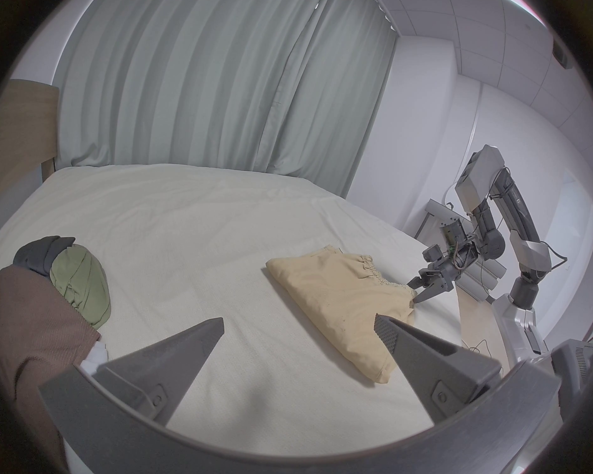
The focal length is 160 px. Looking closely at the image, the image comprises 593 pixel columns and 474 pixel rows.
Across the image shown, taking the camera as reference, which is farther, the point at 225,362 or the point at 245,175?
the point at 245,175

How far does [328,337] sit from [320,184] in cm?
182.9

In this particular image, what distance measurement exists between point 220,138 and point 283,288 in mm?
1109

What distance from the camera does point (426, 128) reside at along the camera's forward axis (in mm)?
1444

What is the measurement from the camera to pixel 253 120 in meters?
1.031

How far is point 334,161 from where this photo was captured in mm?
1745

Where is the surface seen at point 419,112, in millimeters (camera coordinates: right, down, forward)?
(1512, -1533, 1399)

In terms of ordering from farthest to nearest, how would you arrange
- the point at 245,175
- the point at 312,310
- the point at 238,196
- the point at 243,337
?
the point at 245,175 → the point at 238,196 → the point at 312,310 → the point at 243,337

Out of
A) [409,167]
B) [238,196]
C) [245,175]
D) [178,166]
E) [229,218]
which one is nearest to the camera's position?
[229,218]

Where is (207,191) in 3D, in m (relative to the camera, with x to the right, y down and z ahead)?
(-0.337, -0.172, 0.563)

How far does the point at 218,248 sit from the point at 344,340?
0.279m

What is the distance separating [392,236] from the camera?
77.7cm

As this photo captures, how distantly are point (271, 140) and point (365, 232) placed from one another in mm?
1005

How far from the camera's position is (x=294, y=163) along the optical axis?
1.431m

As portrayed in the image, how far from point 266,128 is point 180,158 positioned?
652mm

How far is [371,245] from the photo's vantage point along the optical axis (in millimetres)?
563

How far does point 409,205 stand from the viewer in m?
1.876

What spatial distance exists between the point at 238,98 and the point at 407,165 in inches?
78.11

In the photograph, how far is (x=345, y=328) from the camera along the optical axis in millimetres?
198

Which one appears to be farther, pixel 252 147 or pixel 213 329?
pixel 252 147

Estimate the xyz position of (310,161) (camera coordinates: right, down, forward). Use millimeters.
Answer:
(135, -754, 1548)

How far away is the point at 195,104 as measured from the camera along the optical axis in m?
0.706

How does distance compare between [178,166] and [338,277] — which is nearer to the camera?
[338,277]
